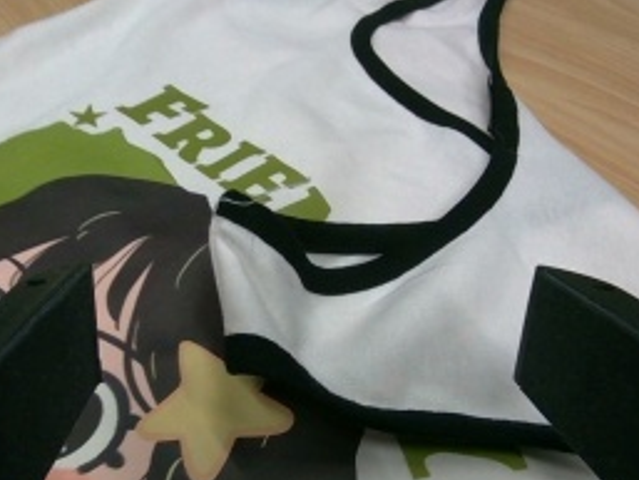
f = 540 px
Operator: Please compute the straight-line distance between point (570, 205) and the green lettering at (215, 140).
[A] 26.0 centimetres
[B] 12.2 centimetres
[C] 2.7 centimetres
[D] 5.7 centimetres
Robot: [B] 12.2 centimetres
Operator: Find the distance between the green lettering at (215, 140) and the camera.
[A] 7.3 centimetres
[B] 20.0 centimetres
[C] 12.1 centimetres
[D] 4.5 centimetres
Robot: [B] 20.0 centimetres
Operator: How far into the scene is point (386, 133), counting from the camera?
[A] 13.8 centimetres
[B] 21.4 centimetres
Robot: [B] 21.4 centimetres
Operator: Estimate the camera's range to point (413, 312).
[A] 8.4 centimetres
[B] 46.9 centimetres
[C] 14.9 centimetres
[D] 26.4 centimetres
Robot: [C] 14.9 centimetres
